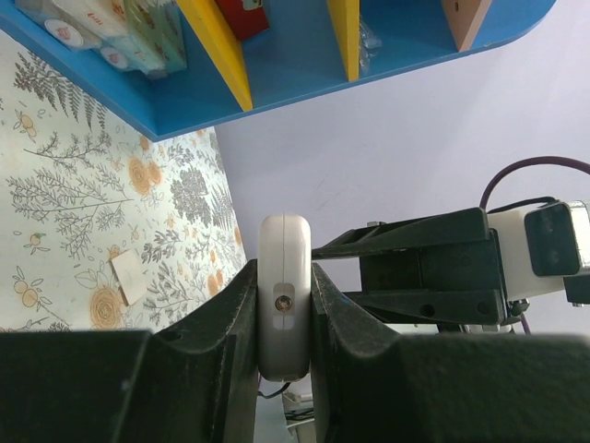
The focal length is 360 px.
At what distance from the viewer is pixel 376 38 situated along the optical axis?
16.36 inches

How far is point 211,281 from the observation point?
57.2 cm

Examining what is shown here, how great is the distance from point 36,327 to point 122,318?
9.5 cm

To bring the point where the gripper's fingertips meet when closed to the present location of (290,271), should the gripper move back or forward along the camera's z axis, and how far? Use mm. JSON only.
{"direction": "back", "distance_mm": 42}

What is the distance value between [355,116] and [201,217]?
16.54 inches

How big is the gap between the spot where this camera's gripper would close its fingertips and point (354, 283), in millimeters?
722

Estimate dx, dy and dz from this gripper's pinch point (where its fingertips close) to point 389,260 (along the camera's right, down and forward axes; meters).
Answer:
(0.074, 0.008, 0.110)

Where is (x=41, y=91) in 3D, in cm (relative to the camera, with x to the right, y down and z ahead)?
(-20.5, -11.1, 29.8)

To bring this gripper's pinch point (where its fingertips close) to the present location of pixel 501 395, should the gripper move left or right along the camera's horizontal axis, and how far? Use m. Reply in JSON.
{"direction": "right", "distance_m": 0.019}

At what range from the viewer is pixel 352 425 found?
0.05m

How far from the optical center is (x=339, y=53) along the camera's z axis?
43.6 centimetres

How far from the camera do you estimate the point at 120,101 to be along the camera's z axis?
0.39 m

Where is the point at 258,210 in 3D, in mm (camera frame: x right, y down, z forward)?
(-67, -32, 841)

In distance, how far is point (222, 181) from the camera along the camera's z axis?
0.76 m

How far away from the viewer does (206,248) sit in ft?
1.92

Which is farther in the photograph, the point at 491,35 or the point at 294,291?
the point at 491,35

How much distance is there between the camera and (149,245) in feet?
1.35

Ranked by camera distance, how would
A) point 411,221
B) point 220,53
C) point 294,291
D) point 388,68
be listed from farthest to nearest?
point 388,68
point 220,53
point 411,221
point 294,291

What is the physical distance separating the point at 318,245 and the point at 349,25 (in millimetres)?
542

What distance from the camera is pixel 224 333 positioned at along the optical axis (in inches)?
2.96

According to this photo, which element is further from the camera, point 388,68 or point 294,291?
point 388,68

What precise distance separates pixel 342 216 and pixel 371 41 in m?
0.45

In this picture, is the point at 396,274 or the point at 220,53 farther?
the point at 220,53

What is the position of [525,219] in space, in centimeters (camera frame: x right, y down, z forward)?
(15.3, -0.4, 23.1)

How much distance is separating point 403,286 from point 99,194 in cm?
28.5

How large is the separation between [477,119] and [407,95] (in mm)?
157

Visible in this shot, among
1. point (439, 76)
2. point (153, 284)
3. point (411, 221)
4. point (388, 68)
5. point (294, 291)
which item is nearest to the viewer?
point (294, 291)
